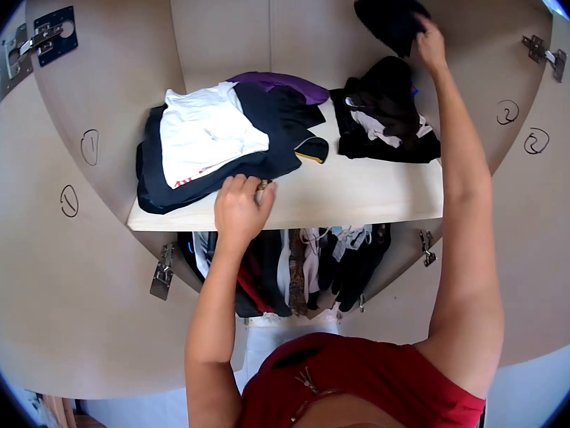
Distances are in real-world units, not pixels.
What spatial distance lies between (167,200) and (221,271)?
17.7 cm

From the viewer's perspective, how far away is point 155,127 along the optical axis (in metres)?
0.423

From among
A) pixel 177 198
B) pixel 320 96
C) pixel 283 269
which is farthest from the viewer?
pixel 283 269

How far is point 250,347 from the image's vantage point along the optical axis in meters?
1.513

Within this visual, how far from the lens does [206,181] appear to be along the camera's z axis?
38.3 centimetres

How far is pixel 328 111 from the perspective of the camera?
23.98 inches

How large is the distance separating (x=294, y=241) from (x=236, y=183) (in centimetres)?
37.1

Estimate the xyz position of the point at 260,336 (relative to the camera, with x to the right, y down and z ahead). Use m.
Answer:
(-0.203, 0.989, 1.570)

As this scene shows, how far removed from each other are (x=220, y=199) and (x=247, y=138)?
144mm

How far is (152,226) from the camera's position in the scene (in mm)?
379

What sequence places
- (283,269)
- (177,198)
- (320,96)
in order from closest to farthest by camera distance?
(177,198) → (320,96) → (283,269)

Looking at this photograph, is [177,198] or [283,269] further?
[283,269]

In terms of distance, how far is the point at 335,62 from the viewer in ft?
2.047

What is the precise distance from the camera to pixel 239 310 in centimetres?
98.1

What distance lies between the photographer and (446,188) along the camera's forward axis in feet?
0.881

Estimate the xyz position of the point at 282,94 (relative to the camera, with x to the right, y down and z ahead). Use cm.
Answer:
(-0.7, -32.6, 53.5)

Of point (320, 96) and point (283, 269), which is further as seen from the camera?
point (283, 269)

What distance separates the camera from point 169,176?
1.227ft

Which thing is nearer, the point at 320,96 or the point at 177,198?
the point at 177,198

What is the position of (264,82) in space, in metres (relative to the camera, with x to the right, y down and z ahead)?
(-0.065, -0.392, 0.572)

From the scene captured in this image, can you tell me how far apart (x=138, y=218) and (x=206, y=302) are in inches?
8.86

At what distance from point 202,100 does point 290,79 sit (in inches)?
12.36

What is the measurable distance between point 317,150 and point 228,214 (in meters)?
0.263
